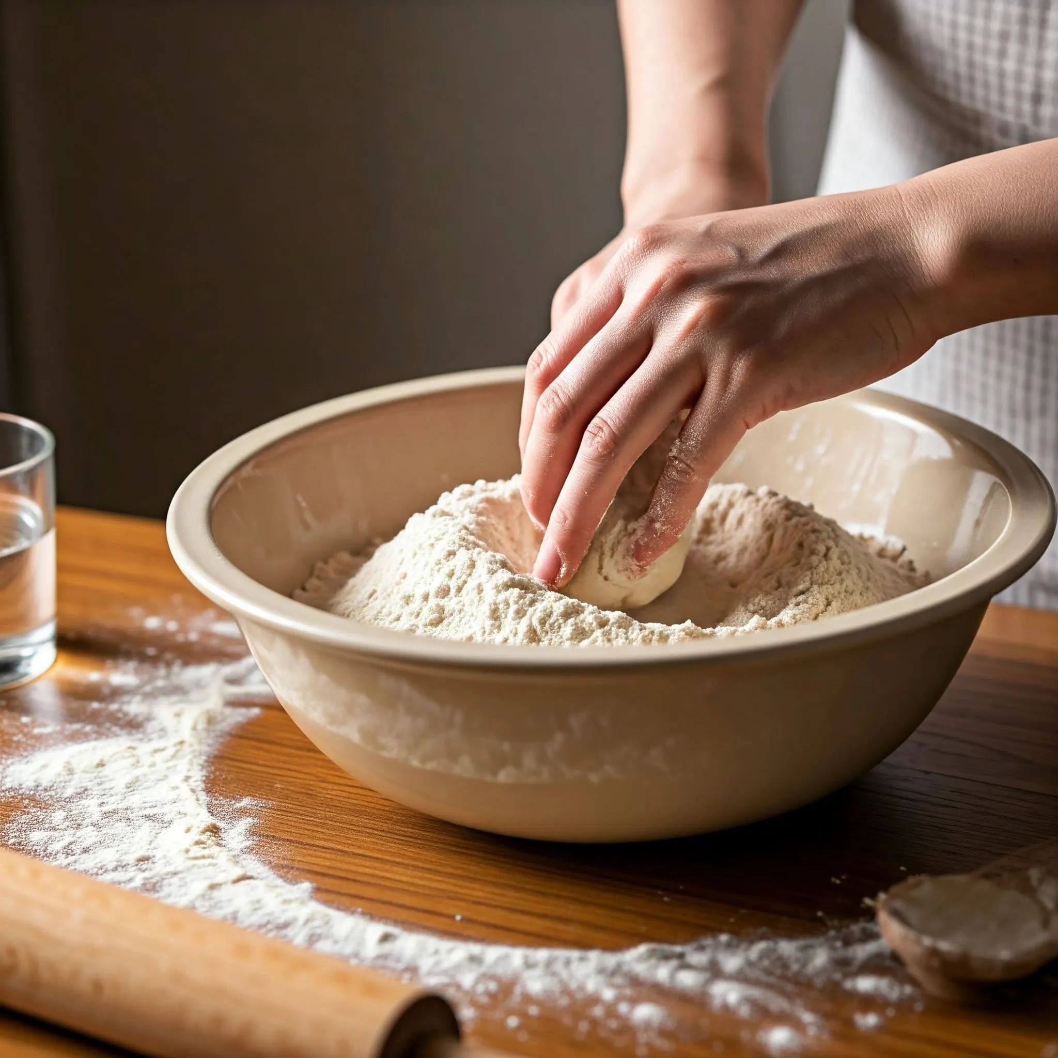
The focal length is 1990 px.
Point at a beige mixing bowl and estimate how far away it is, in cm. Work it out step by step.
Position in the image: (606, 698)
Edge pixels: (181, 565), (975, 622)
Span in the image = √((975 - 181)² + (622 - 565)²) = 796 px
Physical span ≈ 29.5 cm
Distance = focal length × physical span / span in the image = 1990 × 29.5 / 796 = 73.8 cm
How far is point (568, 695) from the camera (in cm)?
69.0
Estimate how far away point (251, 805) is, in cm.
81.2
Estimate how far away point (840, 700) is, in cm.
71.8
